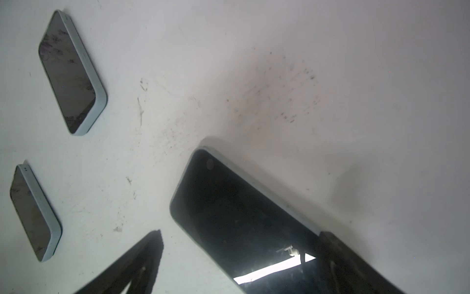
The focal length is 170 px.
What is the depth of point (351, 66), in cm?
10.6
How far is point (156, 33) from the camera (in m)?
0.165
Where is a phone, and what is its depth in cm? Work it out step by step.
Position in the image: (74, 80)
Edge pixels: (50, 20), (92, 124)
Size in pixels = sqrt((92 - 50)^2 + (124 - 20)^2) = 112 px
True size: about 14.6 cm
Depth = focal length * true size / size in pixels = 170 * 14.6 / 112 = 22.2 cm
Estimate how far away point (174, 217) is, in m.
0.153
